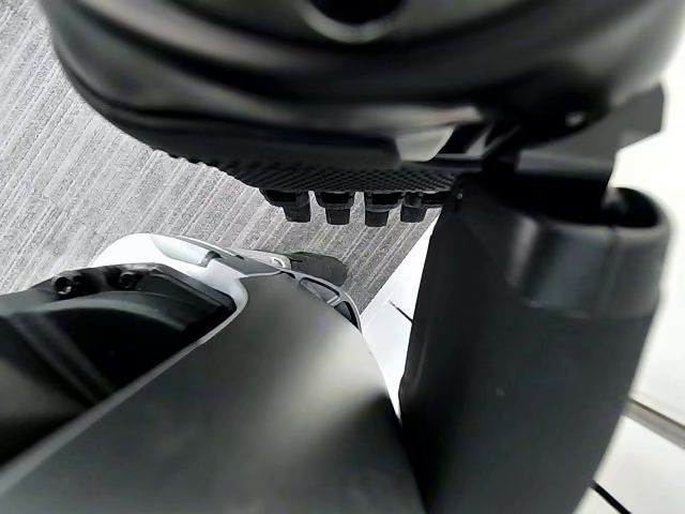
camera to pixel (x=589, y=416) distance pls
Somewhere near 4.5 centimetres.
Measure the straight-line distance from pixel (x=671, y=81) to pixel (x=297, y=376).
About 35.6 centimetres.
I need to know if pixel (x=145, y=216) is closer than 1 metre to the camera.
Yes
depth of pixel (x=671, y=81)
Approximately 24.3 centimetres.
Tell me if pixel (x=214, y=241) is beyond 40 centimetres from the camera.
Yes
